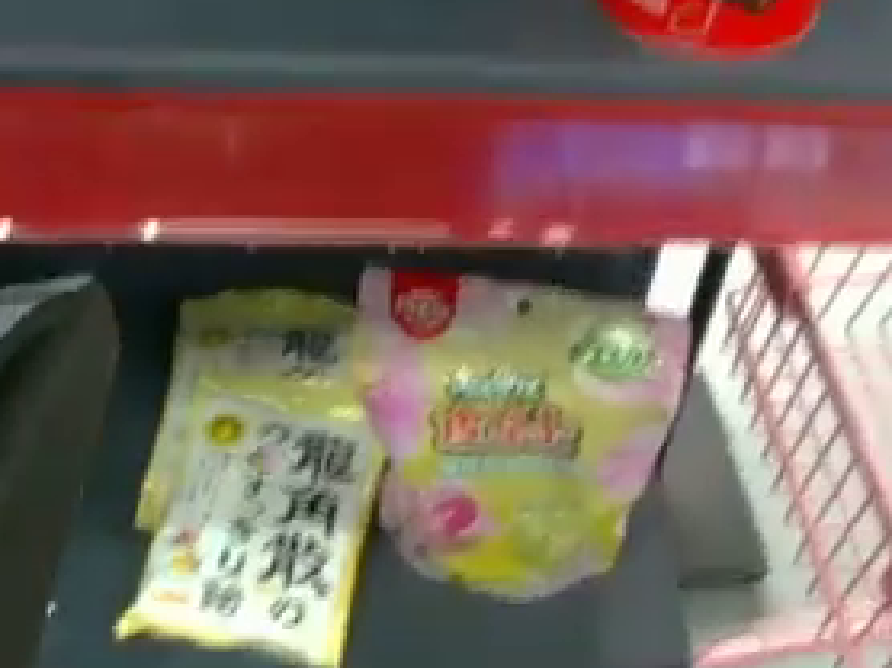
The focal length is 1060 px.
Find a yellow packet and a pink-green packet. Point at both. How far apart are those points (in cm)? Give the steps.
Yellow packet: pixel (271, 502), depth ≈ 64.6 cm
Pink-green packet: pixel (518, 438), depth ≈ 56.0 cm
Gap across the image ≈ 15.1 cm
Depth gap = 64.6 - 56.0 = 8.6 cm
Distance = √(gap across the image² + depth gap²) = √(15.1² + 8.6²) = 17.4 cm
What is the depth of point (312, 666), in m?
0.601
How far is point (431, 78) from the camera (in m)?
0.281
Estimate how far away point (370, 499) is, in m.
0.655
